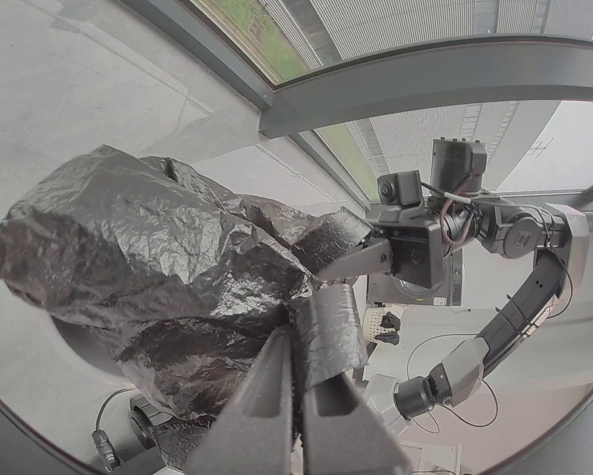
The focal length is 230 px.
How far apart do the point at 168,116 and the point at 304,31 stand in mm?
424

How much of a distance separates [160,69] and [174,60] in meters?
0.052

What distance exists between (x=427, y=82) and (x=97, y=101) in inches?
27.93

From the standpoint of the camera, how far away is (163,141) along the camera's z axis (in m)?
0.403

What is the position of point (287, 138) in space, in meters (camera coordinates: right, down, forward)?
(-0.033, -0.385, 0.826)

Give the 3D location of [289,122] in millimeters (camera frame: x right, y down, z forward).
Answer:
(-20, -341, 616)

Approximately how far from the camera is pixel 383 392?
1.395ft

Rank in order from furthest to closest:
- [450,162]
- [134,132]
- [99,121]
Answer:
[134,132] > [99,121] > [450,162]

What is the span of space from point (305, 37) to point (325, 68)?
0.112 metres

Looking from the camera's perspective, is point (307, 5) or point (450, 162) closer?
point (450, 162)

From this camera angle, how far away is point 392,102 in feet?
1.566

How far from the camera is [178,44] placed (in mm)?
383

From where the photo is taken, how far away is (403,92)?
0.451 m

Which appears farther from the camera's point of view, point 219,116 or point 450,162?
point 219,116

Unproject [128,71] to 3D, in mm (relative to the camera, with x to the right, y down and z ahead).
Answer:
(-335, -319, 306)

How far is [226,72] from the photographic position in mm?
499

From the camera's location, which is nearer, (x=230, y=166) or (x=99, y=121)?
(x=99, y=121)

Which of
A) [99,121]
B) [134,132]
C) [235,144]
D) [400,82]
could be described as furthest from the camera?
[235,144]

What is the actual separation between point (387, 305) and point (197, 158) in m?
2.004

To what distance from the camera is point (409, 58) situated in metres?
0.443

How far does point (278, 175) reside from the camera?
0.782m

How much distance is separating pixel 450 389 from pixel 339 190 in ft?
3.817

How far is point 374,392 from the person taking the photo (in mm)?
432
